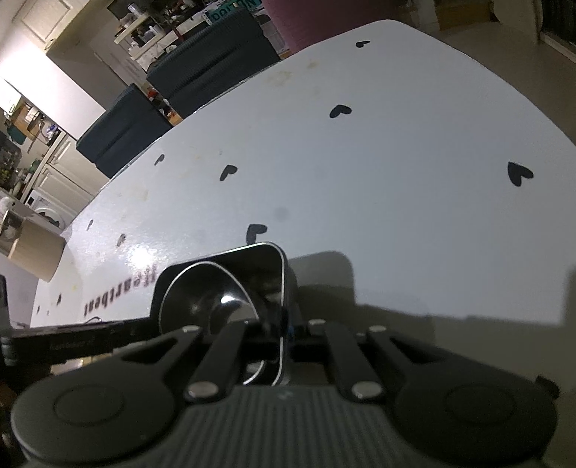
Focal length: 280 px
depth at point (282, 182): 11 in
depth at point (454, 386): 2 in
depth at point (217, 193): 13 in
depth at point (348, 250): 8 in
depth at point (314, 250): 9 in
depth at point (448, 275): 7 in
